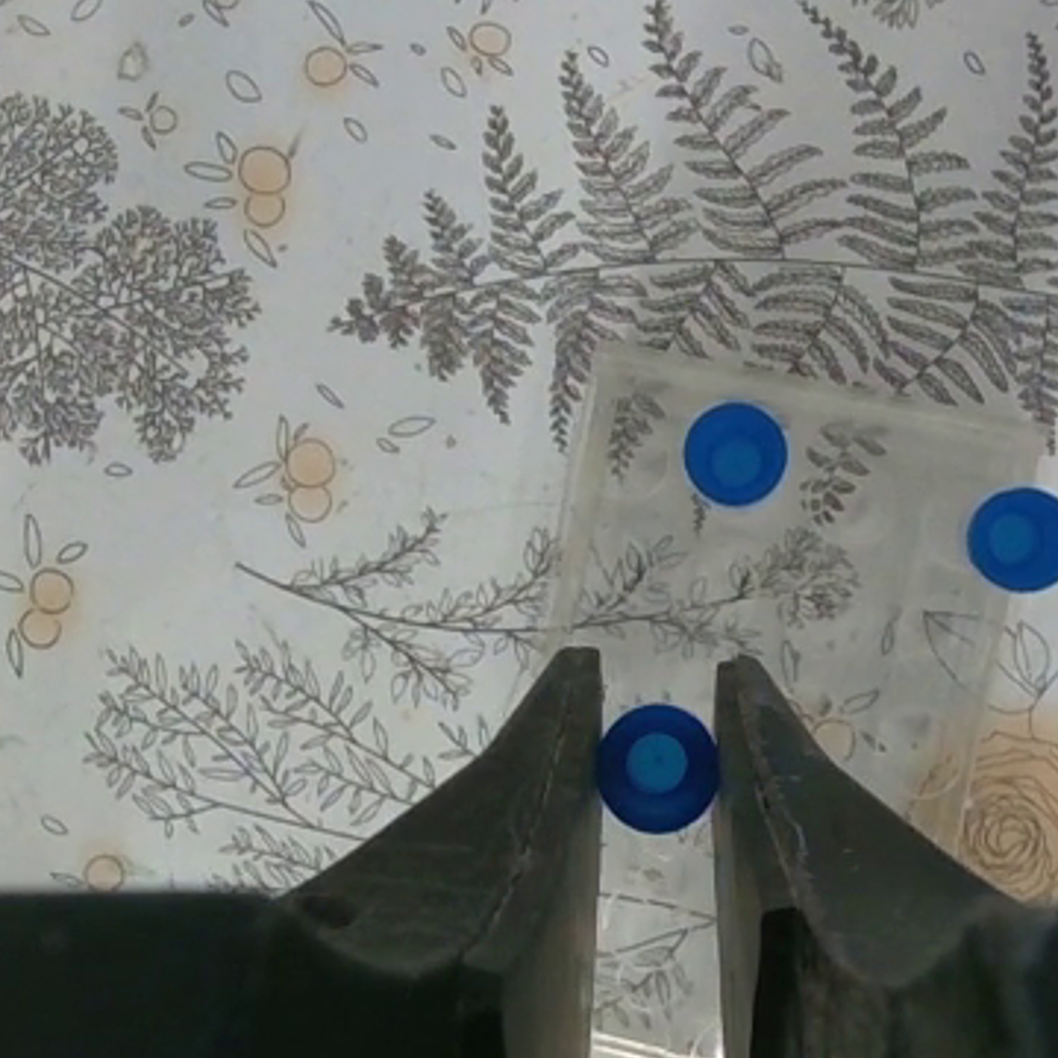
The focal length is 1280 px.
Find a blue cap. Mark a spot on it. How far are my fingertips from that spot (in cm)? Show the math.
Where the fingertips would meet: at (660, 688), depth ≈ 14.9 cm
Blue cap: at (736, 436), depth ≈ 15.6 cm
Forward = object depth − fingertip depth = 15.6 − 14.9 = 0.7 cm
Right of the fingertips ≈ 0.9 cm
Down from the fingertips ≈ -3.0 cm
Total distance = √(forward² + right² + down²) = √(0.7² + 0.9² + (-3.0)²) = 3.2 cm
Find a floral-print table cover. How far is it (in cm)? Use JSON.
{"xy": [121, 163], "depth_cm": 25.8}
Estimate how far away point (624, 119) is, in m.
0.247
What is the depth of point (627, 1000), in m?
0.244
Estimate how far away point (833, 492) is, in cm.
24.1
